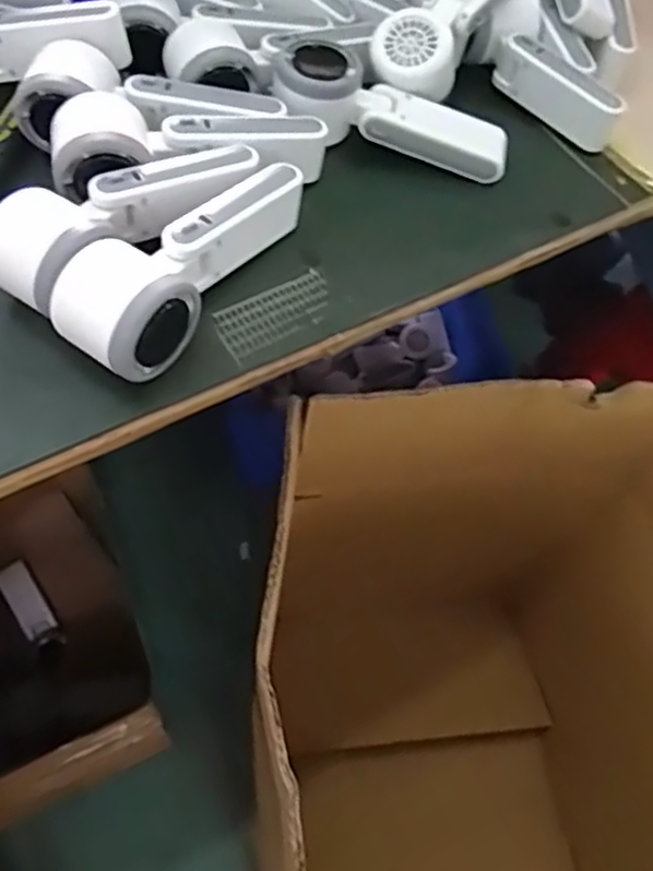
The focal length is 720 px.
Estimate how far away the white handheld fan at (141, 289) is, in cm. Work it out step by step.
Endpoints: (286, 163), (104, 367)
True size ≈ 15.0 cm
Size in the image = √((286 - 104)² + (367 - 163)²) = 273 px
Depth = focal length × true size / size in the image = 720 × 15.0 / 273 = 39.6 cm
